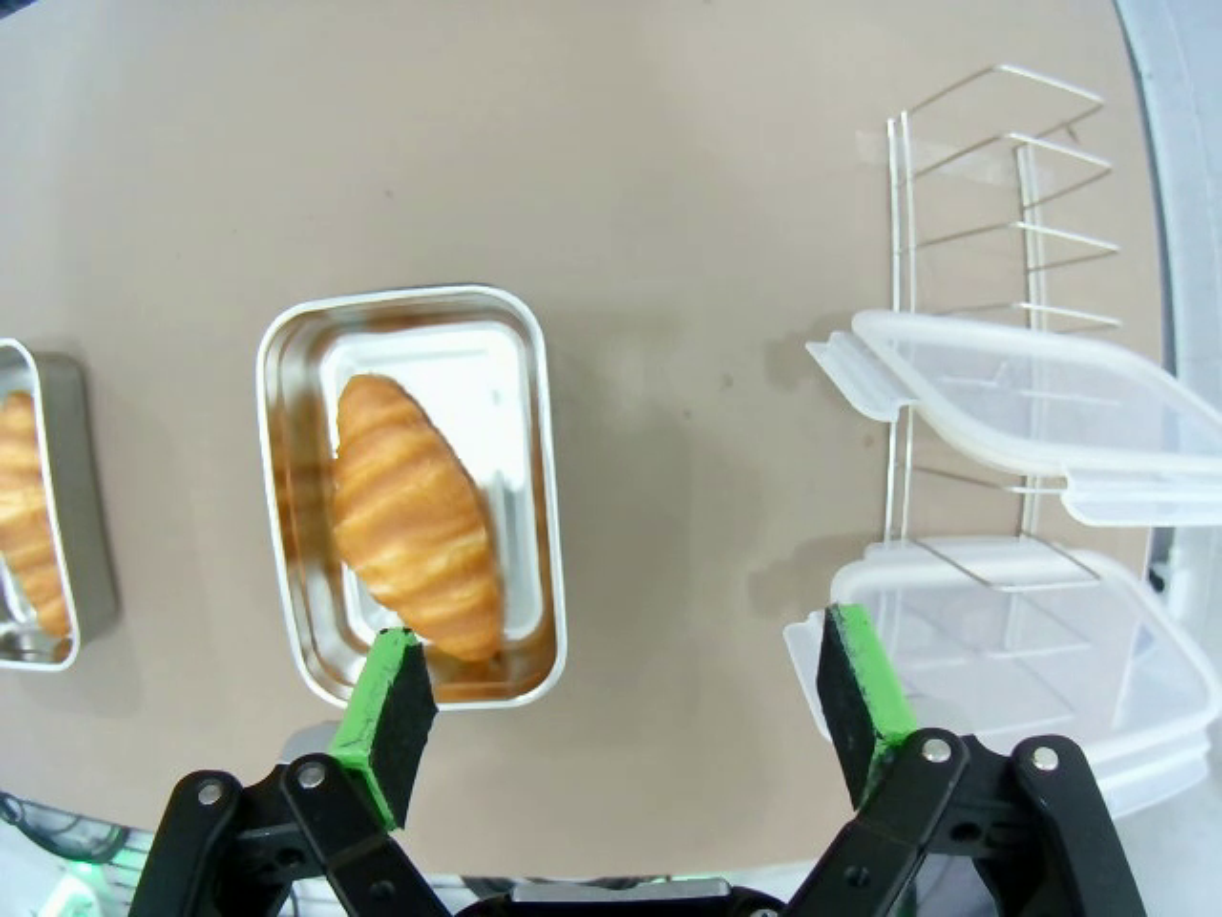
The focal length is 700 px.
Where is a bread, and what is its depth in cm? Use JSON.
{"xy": [413, 535], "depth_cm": 29.6}
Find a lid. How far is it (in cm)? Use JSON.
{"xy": [944, 363], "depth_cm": 26.6}
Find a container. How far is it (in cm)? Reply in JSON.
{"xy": [461, 344], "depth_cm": 32.6}
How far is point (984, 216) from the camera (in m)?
0.332
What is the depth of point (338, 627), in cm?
33.5
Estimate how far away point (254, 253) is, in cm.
31.6
